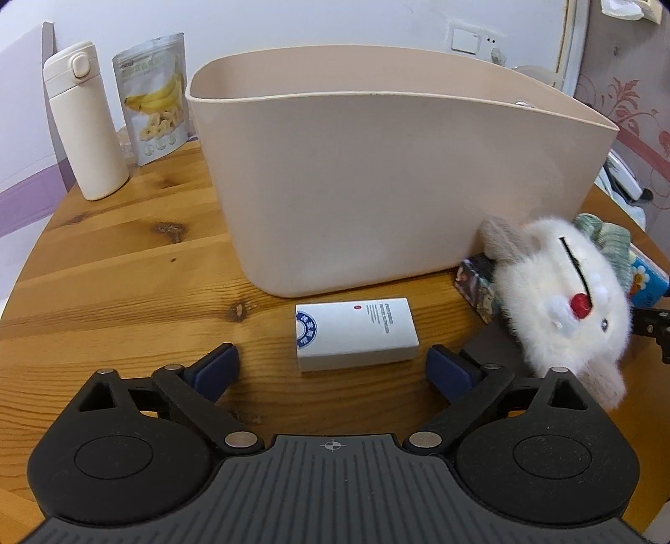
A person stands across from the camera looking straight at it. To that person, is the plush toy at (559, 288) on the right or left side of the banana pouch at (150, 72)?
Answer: left
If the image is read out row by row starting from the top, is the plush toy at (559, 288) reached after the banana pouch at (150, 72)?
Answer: yes
